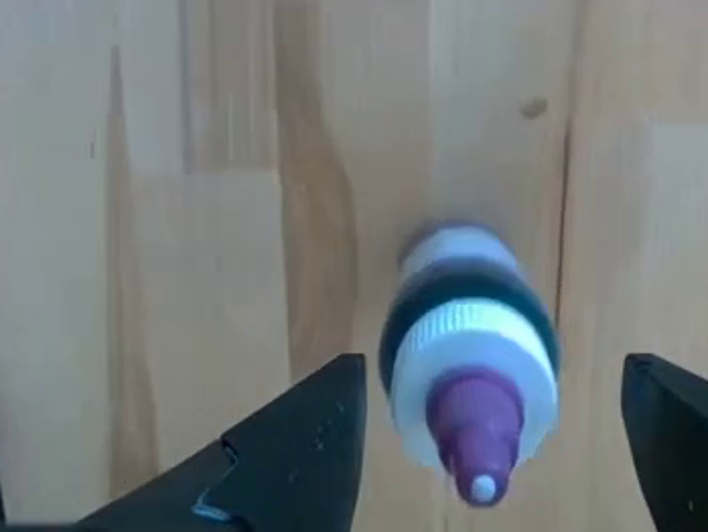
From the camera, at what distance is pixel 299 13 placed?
0.187 metres

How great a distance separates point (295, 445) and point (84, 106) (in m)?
0.158

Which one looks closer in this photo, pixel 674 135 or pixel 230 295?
pixel 674 135

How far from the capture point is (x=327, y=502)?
81 mm

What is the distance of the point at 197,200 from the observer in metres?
0.200

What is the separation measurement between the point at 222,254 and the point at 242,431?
128 millimetres

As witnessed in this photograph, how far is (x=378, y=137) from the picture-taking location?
0.189 meters

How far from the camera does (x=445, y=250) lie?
0.576 ft

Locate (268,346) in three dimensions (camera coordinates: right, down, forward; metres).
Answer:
(-0.025, 0.024, 0.205)

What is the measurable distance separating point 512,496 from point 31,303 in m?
0.158

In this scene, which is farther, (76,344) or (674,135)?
(76,344)

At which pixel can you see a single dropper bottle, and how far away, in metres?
(467, 354), 0.111 metres

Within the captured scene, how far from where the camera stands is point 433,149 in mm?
187

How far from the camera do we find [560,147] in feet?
0.595

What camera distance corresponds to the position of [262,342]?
20.5 centimetres

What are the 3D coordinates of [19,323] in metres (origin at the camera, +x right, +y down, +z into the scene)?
(-0.100, 0.018, 0.216)

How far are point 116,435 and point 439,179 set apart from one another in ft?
0.421

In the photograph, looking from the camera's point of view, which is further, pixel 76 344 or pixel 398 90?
pixel 76 344
